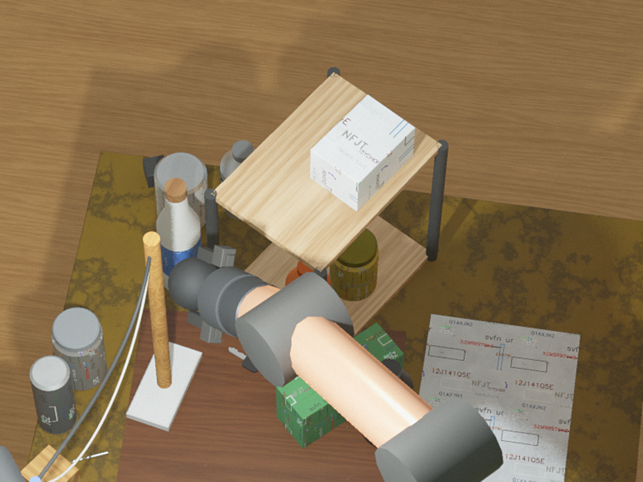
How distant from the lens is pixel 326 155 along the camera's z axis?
3.139m

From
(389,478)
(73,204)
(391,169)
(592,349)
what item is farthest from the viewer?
(73,204)

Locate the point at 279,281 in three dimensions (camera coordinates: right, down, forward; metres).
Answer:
(-0.059, 0.057, 3.437)

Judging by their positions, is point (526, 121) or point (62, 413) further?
point (526, 121)

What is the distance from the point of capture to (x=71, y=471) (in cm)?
322.9

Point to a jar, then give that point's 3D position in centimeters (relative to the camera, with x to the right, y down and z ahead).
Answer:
(356, 268), at (4.8, 3.8, 334.6)

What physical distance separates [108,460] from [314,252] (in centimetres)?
42.7

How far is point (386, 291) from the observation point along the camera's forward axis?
11.256ft

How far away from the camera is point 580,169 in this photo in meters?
4.374

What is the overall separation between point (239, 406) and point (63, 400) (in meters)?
0.252

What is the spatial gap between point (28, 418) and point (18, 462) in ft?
0.274

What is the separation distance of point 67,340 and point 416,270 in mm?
521

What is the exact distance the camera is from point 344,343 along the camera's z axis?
275.8 centimetres

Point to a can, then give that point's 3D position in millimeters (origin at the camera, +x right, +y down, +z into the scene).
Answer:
[53, 394], at (-354, 203, 3218)

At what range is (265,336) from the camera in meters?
2.780

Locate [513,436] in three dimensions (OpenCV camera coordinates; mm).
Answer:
(262, 267, 3326)

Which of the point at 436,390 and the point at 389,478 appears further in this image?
the point at 436,390

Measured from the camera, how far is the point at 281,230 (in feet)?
10.361

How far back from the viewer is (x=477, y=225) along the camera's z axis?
3504mm
